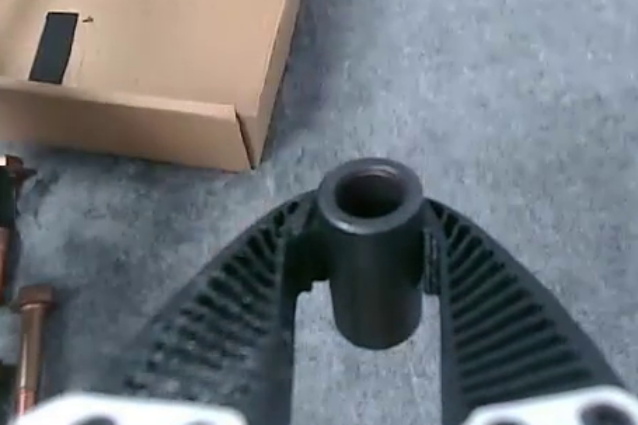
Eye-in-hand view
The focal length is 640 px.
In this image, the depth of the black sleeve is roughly 0.12 m.
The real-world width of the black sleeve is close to 0.02 m.
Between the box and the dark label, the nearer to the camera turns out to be the box.
